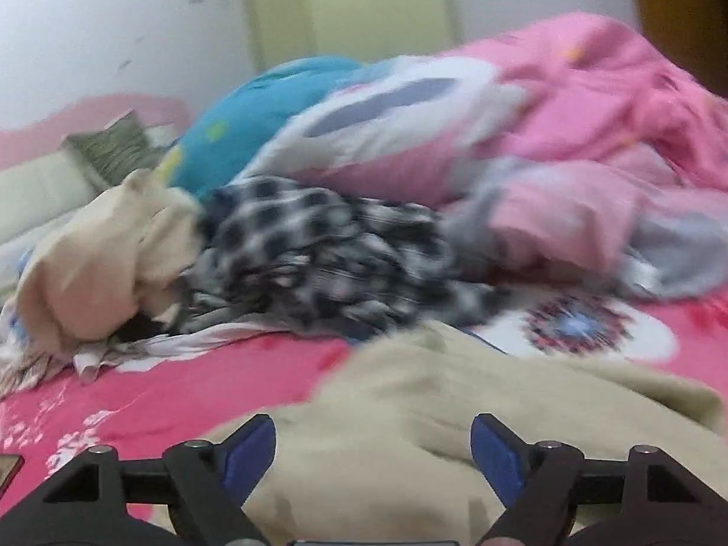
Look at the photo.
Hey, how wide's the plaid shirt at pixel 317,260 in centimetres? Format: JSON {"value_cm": 17.3}
